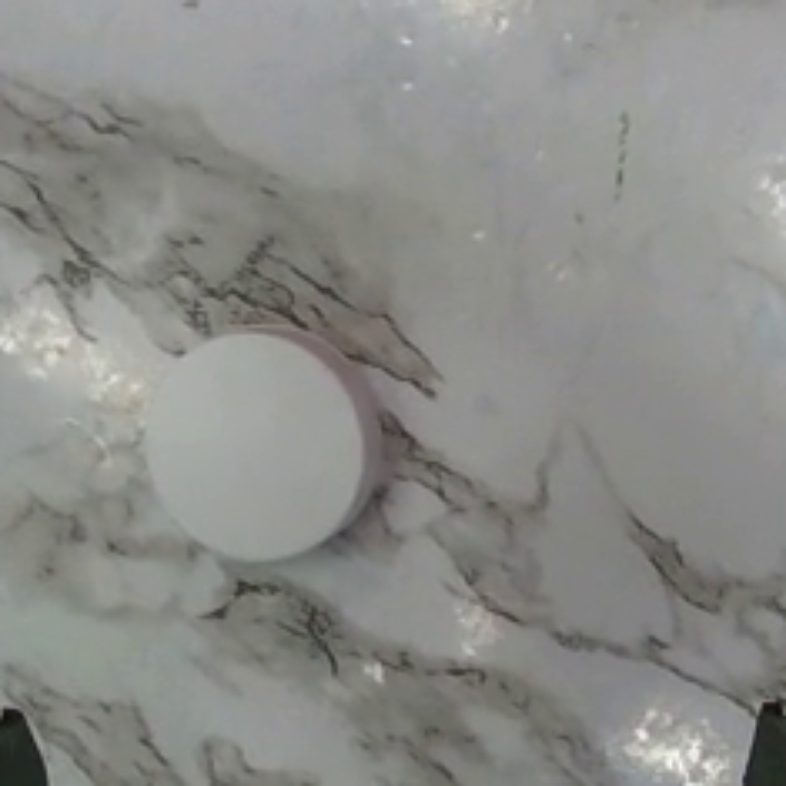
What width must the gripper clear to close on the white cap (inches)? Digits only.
1.6
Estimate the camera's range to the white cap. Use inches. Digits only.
8.7
